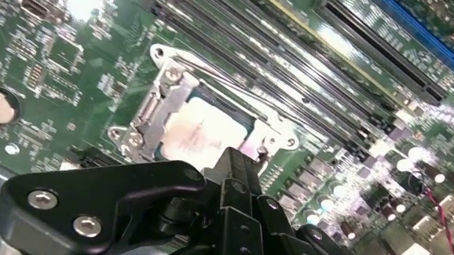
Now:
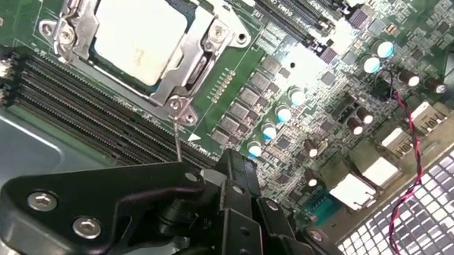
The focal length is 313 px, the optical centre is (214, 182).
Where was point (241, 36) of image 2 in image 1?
[290, 140]
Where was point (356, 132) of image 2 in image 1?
[390, 218]
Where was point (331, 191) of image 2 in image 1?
out of view
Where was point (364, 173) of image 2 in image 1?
out of view
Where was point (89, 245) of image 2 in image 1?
on the gripper
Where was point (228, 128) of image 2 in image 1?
hidden
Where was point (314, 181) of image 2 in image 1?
out of view
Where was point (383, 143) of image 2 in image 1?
[413, 227]
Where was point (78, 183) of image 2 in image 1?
on the gripper
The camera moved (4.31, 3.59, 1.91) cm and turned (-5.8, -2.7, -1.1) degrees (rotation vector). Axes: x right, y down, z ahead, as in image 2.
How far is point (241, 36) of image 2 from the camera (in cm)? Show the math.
In image 1: (290, 140)
Lens distortion: small
Without the rotation = (290, 140) rotated by (5.8, 2.7, 1.1) degrees = (309, 108)
Parallax in y = 108 − 36 = 72 px
Pixels from centre = 108 − 182 = -74 px
Depth = (focal length × move down − pixels from centre × move ahead) ÷ parallax = (313 × 3.59 − (-74) × 1.91) ÷ 72 = (1123.67 − (-141.34)) ÷ 72 = 1265.01 ÷ 72 = 17.6 cm
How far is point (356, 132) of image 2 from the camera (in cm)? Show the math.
In image 1: (390, 218)
Lens distortion: small
Without the rotation = (390, 218) rotated by (5.8, 2.7, 1.1) degrees = (408, 190)
Parallax in y = 190 − 132 = 58 px
Pixels from centre = 190 − 182 = 8 px
Depth = (focal length × move down − pixels from centre × move ahead) ÷ parallax = (313 × 3.59 − 8 × 1.91) ÷ 58 = (1123.67 − 15.28) ÷ 58 = 1108.39 ÷ 58 = 19.1 cm
